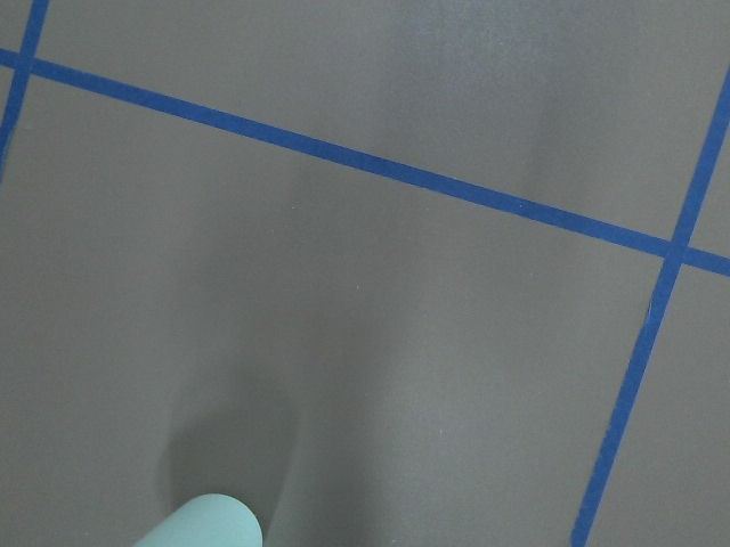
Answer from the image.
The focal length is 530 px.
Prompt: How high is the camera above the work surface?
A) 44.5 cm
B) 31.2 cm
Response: B

